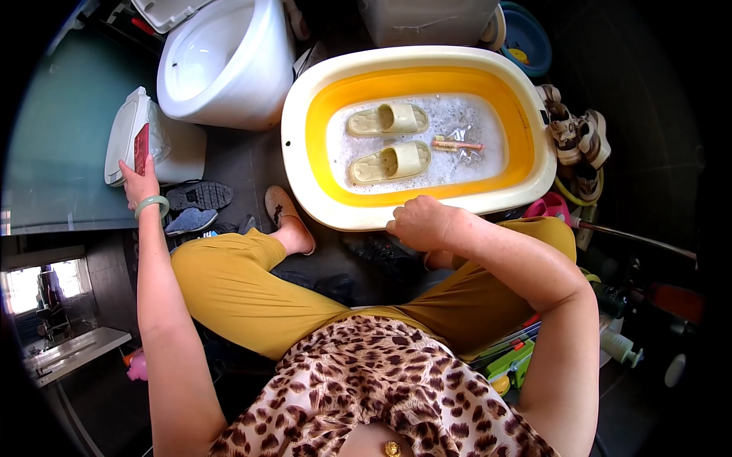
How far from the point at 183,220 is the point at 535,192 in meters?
1.115

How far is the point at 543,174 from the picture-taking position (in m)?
0.480

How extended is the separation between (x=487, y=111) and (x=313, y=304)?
803mm

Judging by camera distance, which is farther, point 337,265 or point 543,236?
point 337,265

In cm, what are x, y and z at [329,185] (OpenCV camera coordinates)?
(-7.9, -12.4, 68.6)

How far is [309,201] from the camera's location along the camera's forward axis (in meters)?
0.534

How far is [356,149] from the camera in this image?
0.694 metres

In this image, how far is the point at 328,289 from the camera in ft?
2.203

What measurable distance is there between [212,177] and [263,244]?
0.511 meters

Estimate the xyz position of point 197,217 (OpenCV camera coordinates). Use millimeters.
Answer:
(-549, -32, 677)

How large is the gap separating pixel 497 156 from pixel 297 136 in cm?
62.9

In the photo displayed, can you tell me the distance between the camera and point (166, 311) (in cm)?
22.1

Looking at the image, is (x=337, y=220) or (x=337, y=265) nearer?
(x=337, y=220)

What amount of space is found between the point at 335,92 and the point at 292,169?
264mm

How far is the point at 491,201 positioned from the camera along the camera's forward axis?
1.590 ft

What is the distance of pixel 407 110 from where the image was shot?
631mm

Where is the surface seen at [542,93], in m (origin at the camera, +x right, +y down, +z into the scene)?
(0.589, -0.424, 0.472)

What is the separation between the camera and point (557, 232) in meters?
0.259

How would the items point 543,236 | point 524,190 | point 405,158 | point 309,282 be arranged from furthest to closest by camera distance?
point 309,282 → point 405,158 → point 524,190 → point 543,236

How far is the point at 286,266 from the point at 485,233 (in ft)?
2.094

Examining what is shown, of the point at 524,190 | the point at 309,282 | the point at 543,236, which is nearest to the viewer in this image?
the point at 543,236

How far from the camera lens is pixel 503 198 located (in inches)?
19.05

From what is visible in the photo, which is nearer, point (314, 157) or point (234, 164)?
point (314, 157)
